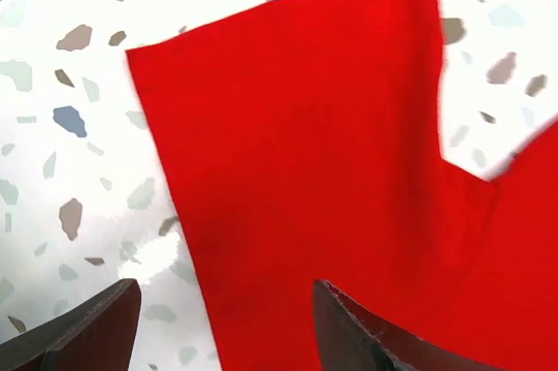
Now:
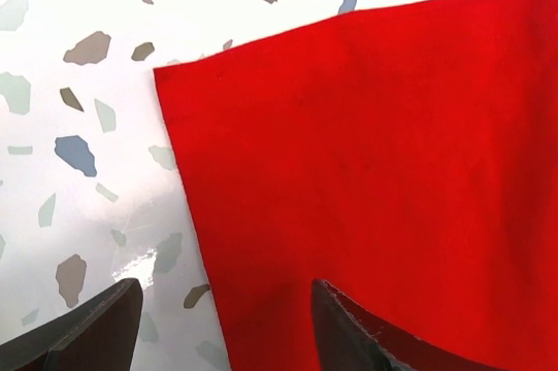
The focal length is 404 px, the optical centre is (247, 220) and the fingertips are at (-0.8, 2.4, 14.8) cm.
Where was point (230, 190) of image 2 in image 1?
[190, 143]
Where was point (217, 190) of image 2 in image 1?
[180, 143]
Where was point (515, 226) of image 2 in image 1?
[409, 161]
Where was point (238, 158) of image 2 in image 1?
[195, 117]
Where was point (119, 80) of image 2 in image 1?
[100, 61]
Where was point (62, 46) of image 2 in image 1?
[54, 38]
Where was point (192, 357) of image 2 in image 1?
[167, 274]
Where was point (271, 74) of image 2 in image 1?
[217, 51]
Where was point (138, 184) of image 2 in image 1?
[119, 141]
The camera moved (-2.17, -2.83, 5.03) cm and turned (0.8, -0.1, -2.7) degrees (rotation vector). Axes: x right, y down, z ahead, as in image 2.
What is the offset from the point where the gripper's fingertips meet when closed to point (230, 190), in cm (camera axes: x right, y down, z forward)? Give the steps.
Same point in image 1: (190, 143)
Lens distortion: small
Corrected for the turn = (190, 143) rotated by (-0.8, 0.1, 2.7) degrees = (194, 146)
Disparity in y = 146 - 190 = -44 px
Pixels from centre = 146 - 220 = -74 px
Depth = (focal length * move down - pixels from centre * move ahead) / disparity = (404 * (-2.83) - (-74) * 5.03) / (-44) = (-1143.32 - (-372.22)) / (-44) = -771.1 / (-44) = 17.5 cm
Right of the camera = (x - centre x) * depth / focal length = (230 - 247) * 17.5 / 404 = -0.7 cm
Down from the camera = (y - centre y) * depth / focal length = (190 - 220) * 17.5 / 404 = -1.3 cm
Offset = (right, down, depth) - fingertips = (-0.7, -1.3, 17.5) - (-0.8, 2.4, 14.8) = (0.1, -3.7, 2.7) cm
Is that point where the fingertips would close? no
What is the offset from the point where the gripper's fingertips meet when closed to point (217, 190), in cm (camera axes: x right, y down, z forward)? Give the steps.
Same point in image 1: (180, 143)
Lens distortion: small
Corrected for the turn = (180, 143) rotated by (-0.8, 0.1, 2.7) degrees = (184, 146)
Disparity in y = 146 - 190 = -44 px
Pixels from centre = 146 - 220 = -74 px
Depth = (focal length * move down - pixels from centre * move ahead) / disparity = (404 * (-2.83) - (-74) * 5.03) / (-44) = (-1143.32 - (-372.22)) / (-44) = -771.1 / (-44) = 17.5 cm
Right of the camera = (x - centre x) * depth / focal length = (217 - 247) * 17.5 / 404 = -1.3 cm
Down from the camera = (y - centre y) * depth / focal length = (190 - 220) * 17.5 / 404 = -1.3 cm
Offset = (right, down, depth) - fingertips = (-1.3, -1.3, 17.5) - (-0.8, 2.4, 14.8) = (-0.5, -3.7, 2.7) cm
Is that point where the fingertips would close? no
